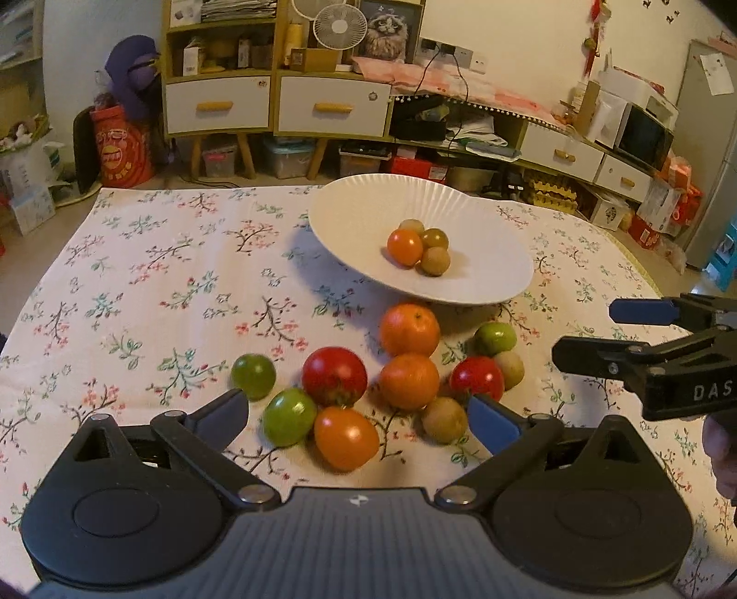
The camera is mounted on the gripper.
1. Seen from the camera, does the white plate at pixel (354, 213) have to move closer or farther to get over to the orange fruit at pixel (408, 329)?
closer
2. which direction does the orange tomato at pixel (346, 439) need to be dragged to reach the floral cloth at pixel (167, 285), right or left?
left
3. Compared with the orange tomato at pixel (346, 439), is the floral cloth at pixel (167, 285) closer to the camera or farther from it?
farther
4. In this gripper camera view, is the orange tomato at pixel (346, 439) narrow enough to fit between fingers that open to 0.061 metres?
Yes.
5. Seen from the wrist camera, is moving the white plate at pixel (354, 213) toward the floral cloth at pixel (167, 285) a move to the right or to the left?
left
6. To get to the orange fruit at pixel (408, 329), does the white plate at pixel (354, 213) need to travel up or down in the frame?
down
7. To land on the orange tomato at pixel (346, 439), should the floral cloth at pixel (167, 285) move up or down on screen?
down
